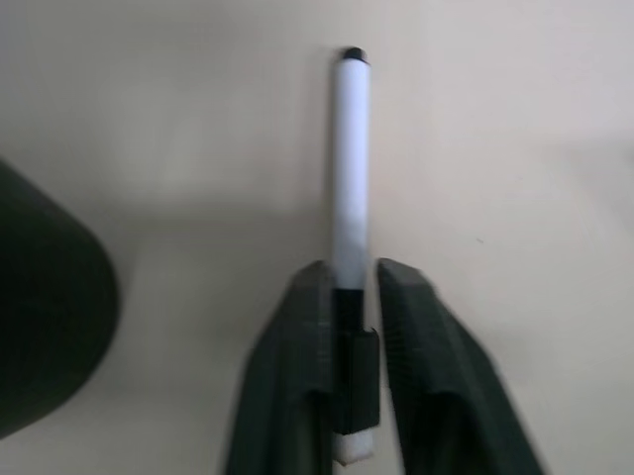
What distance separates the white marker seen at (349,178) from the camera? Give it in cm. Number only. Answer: 10.7
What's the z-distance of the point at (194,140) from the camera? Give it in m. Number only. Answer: 0.115
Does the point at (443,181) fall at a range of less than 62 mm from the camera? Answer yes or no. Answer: no
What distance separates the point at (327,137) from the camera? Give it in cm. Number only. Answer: 11.4
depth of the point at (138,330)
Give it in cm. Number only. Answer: 10.5
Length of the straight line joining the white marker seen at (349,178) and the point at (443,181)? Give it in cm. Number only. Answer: 2.9
